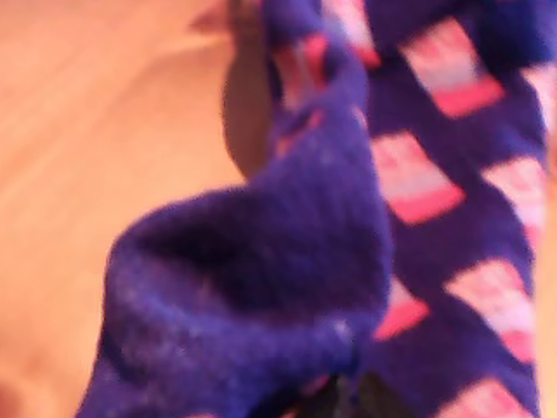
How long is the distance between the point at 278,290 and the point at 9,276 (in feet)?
0.23

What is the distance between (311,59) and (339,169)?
0.03 m

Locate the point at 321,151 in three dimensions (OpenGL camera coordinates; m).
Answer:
(0.007, 0.009, -0.126)

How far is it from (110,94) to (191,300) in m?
0.09

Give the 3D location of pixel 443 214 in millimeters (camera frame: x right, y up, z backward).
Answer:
(34, -1, -159)

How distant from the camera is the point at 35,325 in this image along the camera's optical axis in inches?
6.21

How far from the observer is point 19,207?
173 millimetres

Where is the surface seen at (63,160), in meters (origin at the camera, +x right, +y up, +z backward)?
(-0.048, 0.011, -0.181)

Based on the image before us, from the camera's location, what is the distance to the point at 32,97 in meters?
0.19

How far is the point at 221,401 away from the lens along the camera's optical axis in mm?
109

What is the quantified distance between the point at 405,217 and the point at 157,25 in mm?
89

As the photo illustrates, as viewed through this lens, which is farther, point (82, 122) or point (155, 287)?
point (82, 122)

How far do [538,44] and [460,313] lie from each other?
68mm

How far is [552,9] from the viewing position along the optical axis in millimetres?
176

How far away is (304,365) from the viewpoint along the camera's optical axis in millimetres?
112

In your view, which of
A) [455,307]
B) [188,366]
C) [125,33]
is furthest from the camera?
[125,33]

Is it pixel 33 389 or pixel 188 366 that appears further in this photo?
pixel 33 389

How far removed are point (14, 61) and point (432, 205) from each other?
0.353 ft

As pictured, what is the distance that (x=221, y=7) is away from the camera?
0.21 m

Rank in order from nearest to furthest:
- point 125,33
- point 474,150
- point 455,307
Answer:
point 455,307 → point 474,150 → point 125,33

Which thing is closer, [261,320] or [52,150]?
[261,320]

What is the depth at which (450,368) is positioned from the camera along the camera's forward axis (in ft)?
0.46

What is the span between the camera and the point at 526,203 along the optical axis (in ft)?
0.53
